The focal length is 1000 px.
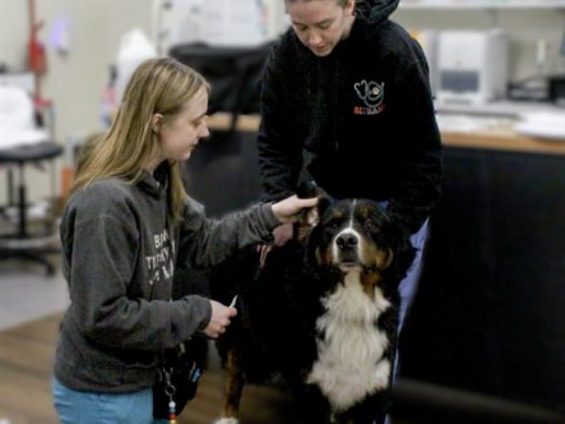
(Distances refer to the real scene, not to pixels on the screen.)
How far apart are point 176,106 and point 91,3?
7384mm

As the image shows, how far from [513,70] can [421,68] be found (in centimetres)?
580

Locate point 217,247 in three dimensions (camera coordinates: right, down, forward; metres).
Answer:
(-0.06, 0.03, 0.92)

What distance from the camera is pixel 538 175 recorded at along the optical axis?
3.14 metres

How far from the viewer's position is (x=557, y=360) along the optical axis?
11.0 ft

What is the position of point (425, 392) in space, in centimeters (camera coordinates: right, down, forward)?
(50, 64, 361)

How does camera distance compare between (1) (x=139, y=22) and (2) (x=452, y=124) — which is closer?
(2) (x=452, y=124)

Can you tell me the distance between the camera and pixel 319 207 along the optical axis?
869mm

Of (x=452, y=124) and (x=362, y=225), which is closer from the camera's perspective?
(x=362, y=225)

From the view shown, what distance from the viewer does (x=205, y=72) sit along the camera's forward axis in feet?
5.59

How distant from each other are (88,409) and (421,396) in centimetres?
267

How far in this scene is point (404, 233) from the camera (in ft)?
2.82

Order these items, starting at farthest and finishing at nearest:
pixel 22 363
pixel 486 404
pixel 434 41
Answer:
pixel 434 41
pixel 22 363
pixel 486 404

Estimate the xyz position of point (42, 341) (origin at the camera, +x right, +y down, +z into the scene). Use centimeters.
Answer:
(-114, 62, 471)

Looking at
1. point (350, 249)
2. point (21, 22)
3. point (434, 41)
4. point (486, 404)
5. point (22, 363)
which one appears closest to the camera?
point (350, 249)

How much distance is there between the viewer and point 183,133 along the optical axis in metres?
0.88

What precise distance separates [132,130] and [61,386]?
353 millimetres

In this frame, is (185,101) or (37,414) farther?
(37,414)

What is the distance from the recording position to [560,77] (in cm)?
575

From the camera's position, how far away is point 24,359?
4452mm

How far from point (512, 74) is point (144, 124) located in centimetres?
581

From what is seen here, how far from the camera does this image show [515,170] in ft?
10.4

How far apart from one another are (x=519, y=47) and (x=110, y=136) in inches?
228
